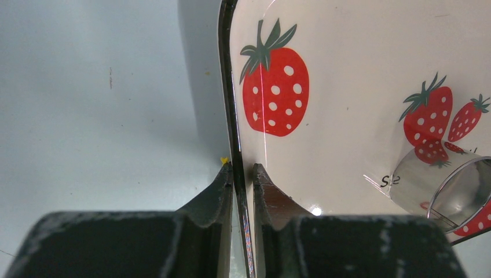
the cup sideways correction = Right 0.134 m.
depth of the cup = 0.169 m.
